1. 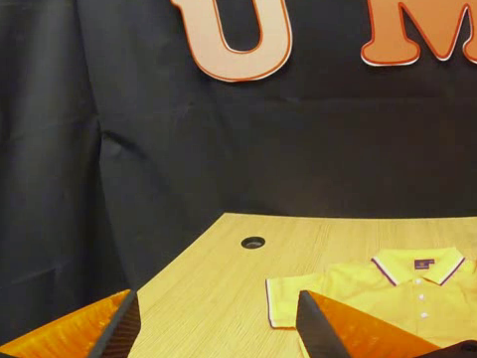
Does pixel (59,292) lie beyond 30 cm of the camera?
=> yep
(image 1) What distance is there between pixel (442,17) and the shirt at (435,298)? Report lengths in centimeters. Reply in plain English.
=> About 54.1 cm.
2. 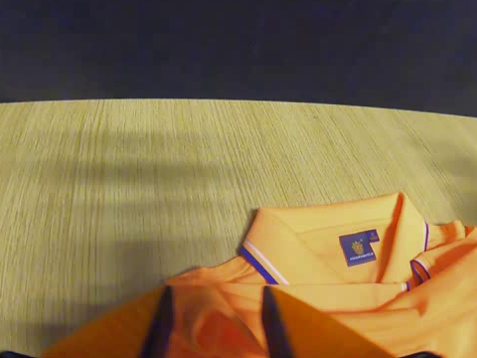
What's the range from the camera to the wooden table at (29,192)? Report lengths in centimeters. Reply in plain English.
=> 22.0 cm, roughly.
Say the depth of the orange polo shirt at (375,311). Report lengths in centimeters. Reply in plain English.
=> Approximately 20.1 cm.
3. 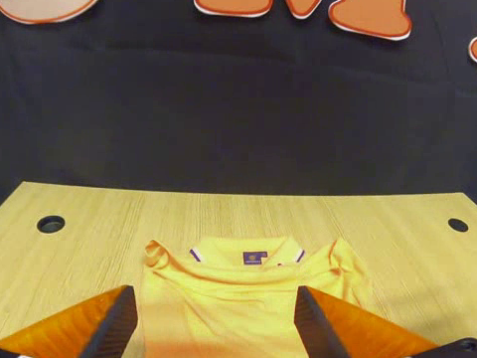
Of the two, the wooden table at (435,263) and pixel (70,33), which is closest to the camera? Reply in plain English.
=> It's pixel (70,33).
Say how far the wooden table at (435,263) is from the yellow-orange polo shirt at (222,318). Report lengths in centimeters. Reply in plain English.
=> Approximately 40.2 cm.
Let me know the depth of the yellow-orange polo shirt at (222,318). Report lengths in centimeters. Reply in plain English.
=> It's roughly 38.8 cm from the lens.
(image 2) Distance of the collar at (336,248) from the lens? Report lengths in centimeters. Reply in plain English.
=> It's roughly 23.9 cm from the lens.
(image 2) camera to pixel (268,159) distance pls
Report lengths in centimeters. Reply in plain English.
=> Its depth is about 29.5 cm.
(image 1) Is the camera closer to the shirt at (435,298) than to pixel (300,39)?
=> yep
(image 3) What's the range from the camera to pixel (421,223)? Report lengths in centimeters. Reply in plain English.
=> 60.7 cm from the camera.
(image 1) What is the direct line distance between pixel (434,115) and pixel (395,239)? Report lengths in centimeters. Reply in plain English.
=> I'd say 29.5 cm.
